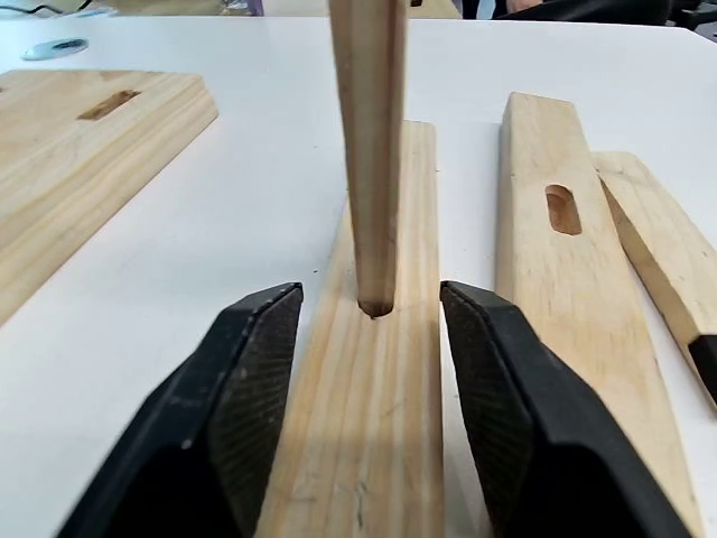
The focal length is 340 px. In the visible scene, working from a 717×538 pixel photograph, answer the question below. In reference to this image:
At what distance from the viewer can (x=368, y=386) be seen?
8.9 centimetres

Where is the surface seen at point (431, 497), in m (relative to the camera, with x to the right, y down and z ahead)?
(0.014, 0.048, 0.075)

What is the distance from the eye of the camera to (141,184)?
19.2 cm

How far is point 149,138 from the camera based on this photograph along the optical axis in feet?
0.642

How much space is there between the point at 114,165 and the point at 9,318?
0.087 metres

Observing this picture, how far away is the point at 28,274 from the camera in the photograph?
0.136m

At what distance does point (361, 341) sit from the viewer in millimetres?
98

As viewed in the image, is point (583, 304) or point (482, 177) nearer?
point (583, 304)

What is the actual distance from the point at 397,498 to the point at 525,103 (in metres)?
0.222

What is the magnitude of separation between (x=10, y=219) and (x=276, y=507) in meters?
0.149

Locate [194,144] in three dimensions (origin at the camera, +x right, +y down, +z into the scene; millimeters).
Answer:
(-114, -90, 227)

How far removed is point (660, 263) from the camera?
5.16 inches

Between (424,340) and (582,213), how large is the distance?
93 millimetres

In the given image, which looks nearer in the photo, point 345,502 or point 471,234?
point 345,502

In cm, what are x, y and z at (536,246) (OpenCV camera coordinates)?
(6.3, -1.2, 12.6)

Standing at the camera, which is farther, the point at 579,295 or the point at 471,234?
the point at 471,234

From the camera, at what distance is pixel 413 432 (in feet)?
0.270

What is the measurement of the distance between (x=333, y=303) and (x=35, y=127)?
0.200 meters

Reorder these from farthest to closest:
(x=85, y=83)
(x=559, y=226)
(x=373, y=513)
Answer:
1. (x=85, y=83)
2. (x=559, y=226)
3. (x=373, y=513)

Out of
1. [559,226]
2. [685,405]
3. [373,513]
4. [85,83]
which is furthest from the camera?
[85,83]

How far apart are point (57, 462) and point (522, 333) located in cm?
13.0

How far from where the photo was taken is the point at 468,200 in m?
0.180

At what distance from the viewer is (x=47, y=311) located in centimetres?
13.3
